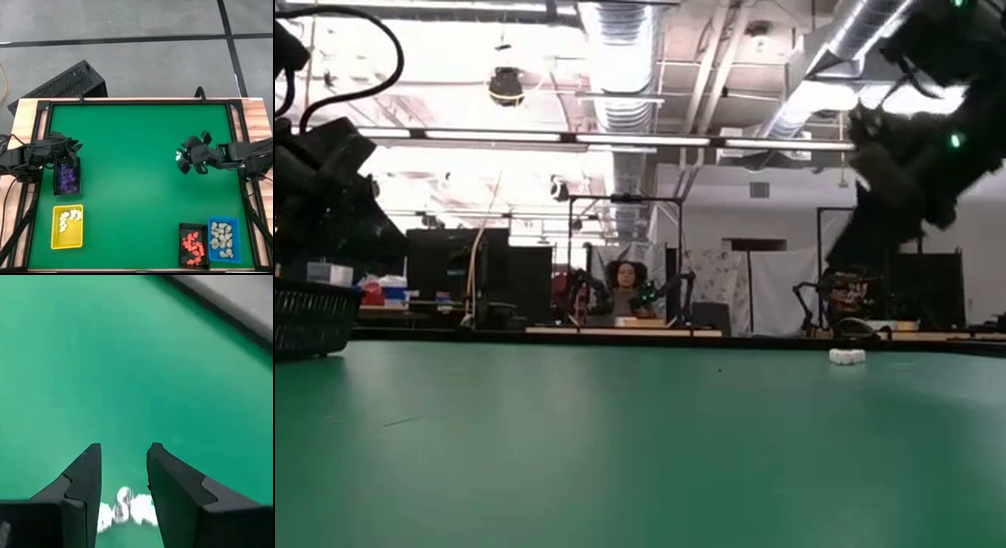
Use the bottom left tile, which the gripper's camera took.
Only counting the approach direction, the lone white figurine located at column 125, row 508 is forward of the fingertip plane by 61 millimeters.
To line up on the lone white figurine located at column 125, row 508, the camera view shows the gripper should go down.
